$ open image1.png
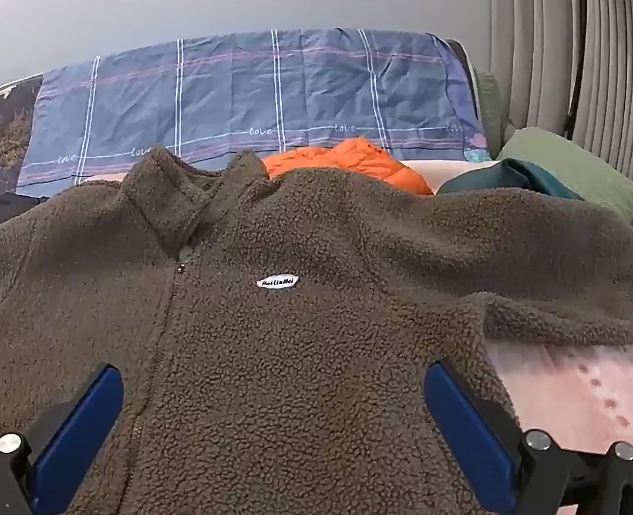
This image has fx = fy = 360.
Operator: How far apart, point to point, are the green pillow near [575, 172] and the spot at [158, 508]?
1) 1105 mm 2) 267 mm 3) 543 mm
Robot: 1
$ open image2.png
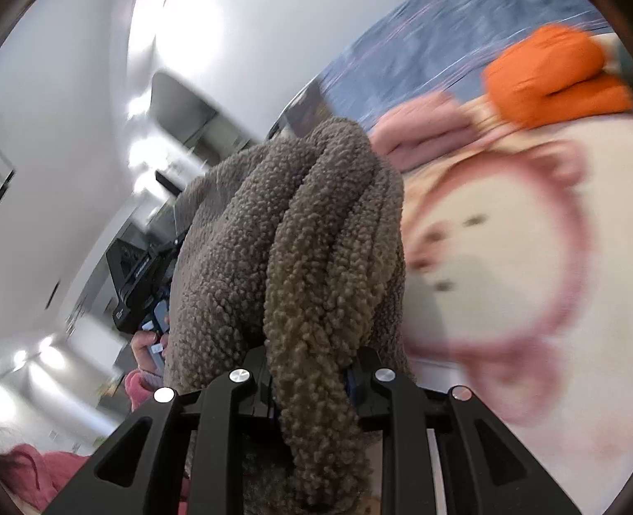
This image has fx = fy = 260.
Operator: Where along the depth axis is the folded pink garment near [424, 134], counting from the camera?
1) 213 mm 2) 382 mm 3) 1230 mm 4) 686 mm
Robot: 2
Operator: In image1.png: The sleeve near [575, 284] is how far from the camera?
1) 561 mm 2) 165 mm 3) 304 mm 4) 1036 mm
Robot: 3
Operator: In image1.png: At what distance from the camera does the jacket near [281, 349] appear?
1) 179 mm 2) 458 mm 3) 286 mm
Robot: 3
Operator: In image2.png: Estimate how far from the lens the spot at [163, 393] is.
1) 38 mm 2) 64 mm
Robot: 2
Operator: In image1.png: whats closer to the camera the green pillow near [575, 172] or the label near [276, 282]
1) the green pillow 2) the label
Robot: 2
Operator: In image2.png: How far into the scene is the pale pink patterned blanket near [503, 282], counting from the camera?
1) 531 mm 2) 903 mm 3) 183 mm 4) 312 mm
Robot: 3
